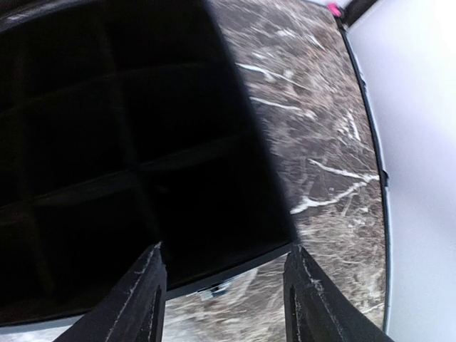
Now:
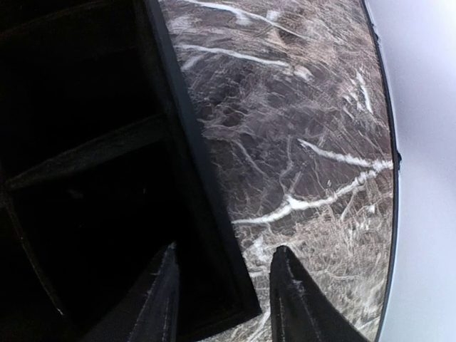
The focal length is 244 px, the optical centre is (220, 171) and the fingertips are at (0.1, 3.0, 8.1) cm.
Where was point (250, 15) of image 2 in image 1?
[274, 74]
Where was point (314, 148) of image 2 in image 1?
[320, 165]
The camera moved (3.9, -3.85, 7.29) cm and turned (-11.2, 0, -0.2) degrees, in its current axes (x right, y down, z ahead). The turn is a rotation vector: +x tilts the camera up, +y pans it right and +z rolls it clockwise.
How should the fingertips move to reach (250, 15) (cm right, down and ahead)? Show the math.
Match in image 1: (274, 74)
Lens distortion: significant, but it mostly cancels in the depth
With the camera's turn undone = (274, 74) rotated by (11.2, 0, 0.2) degrees = (280, 13)
Shift in x = 280 - 250 = 30 px
Pixels from centre = 280 - 220 = 60 px
Depth = (focal length * move right - pixels from centre * move ahead) / shift = (244 * 3.9 - 60 * 7.29) / 30 = (951.6 - 437.4) / 30 = 514.2 / 30 = 17.1 cm
Right of the camera ≈ 2.4 cm
Down from the camera ≈ -12.8 cm
Offset = (right, down, depth) - fingertips = (2.4, -12.8, 17.1) - (0.1, 3.0, 8.1) = (2.3, -15.8, 9.0) cm
Between the fingers? no
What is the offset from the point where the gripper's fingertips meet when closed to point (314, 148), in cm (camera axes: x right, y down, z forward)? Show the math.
Match in image 1: (320, 165)
Lens distortion: small
With the camera's turn undone = (320, 165) rotated by (11.2, 0, 0.2) degrees = (323, 117)
Shift in y = 117 - 148 = -31 px
Pixels from centre = 117 - 171 = -54 px
Depth = (focal length * move down - pixels from centre * move ahead) / shift = (244 * (-3.85) - (-54) * 7.29) / (-31) = (-939.4 - (-393.66)) / (-31) = -545.74 / (-31) = 17.6 cm
Right of the camera ≈ 7.1 cm
Down from the camera ≈ -1.8 cm
Offset = (right, down, depth) - fingertips = (7.1, -1.8, 17.6) - (0.1, 3.0, 8.1) = (7.0, -4.8, 9.5) cm
Between the fingers? no
